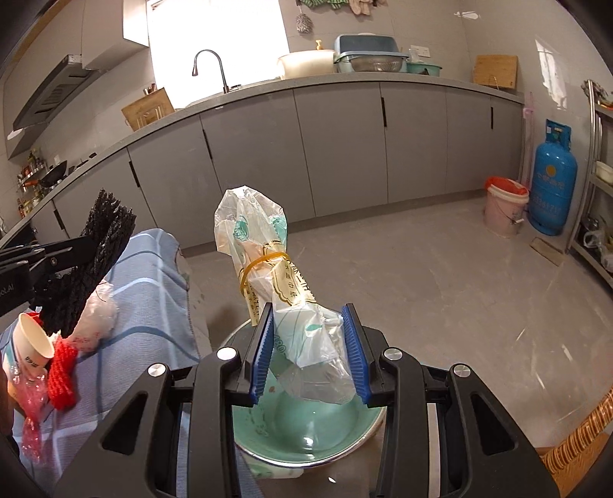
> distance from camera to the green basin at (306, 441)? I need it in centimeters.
The green basin at (306, 441) sits about 31cm away.
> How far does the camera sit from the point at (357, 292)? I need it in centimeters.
Depth: 87cm.
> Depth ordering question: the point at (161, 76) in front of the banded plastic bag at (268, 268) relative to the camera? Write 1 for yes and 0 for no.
0
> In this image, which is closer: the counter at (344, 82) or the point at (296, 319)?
Looks like the point at (296, 319).
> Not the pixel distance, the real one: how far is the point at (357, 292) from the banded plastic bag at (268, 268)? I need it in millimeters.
My estimate is 782mm.
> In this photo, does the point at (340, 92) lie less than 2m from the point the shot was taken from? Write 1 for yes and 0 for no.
1
